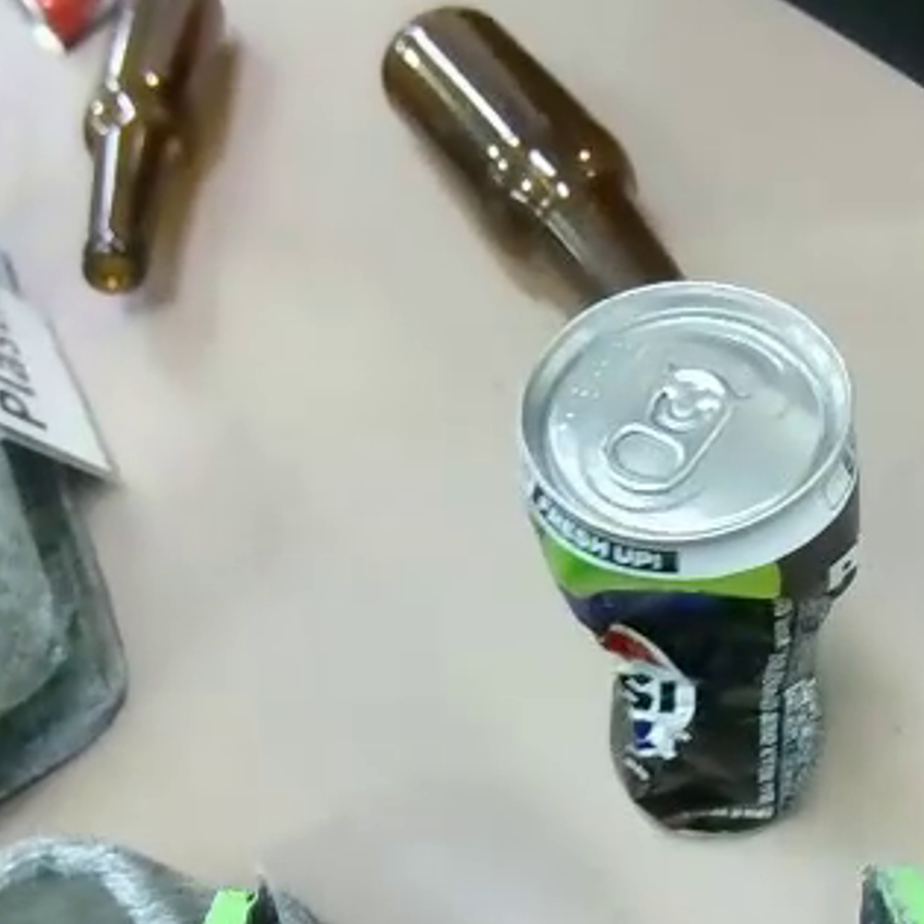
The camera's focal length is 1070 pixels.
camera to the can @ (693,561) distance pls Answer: Roughly 0.159 m.
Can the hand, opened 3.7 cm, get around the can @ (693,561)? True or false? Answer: false
